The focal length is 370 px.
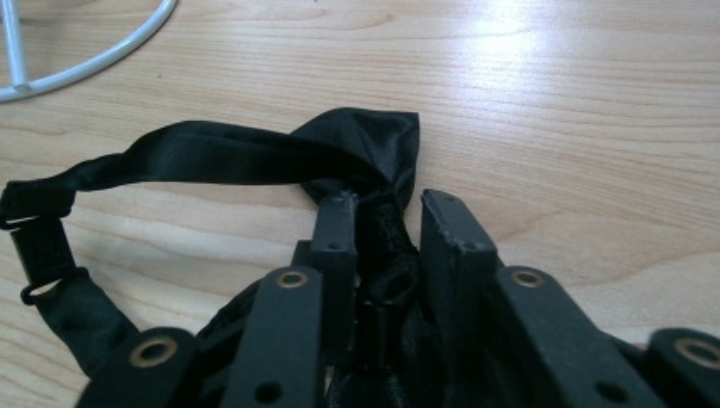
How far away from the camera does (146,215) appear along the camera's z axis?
12.7 centimetres

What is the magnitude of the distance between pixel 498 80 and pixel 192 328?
0.142m

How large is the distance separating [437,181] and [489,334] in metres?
0.058

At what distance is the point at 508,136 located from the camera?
13.3 cm

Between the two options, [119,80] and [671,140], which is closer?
[671,140]

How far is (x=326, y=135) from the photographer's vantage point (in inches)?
4.55

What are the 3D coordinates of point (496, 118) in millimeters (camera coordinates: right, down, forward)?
(52, -33, 138)

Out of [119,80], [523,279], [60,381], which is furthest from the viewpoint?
[119,80]

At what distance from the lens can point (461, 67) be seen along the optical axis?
0.154 m

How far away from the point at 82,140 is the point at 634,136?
0.210 meters

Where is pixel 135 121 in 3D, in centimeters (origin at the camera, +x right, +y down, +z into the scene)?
(-9.2, -3.4, 15.1)

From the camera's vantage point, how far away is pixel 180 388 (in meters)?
0.050

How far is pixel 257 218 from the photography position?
0.404ft

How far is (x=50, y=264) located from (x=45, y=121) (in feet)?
0.313

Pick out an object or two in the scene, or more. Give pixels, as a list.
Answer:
- black bow tie [357,148]

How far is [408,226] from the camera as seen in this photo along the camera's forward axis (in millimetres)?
106

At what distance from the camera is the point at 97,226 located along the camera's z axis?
0.126 m

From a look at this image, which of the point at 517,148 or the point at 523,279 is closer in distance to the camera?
the point at 523,279
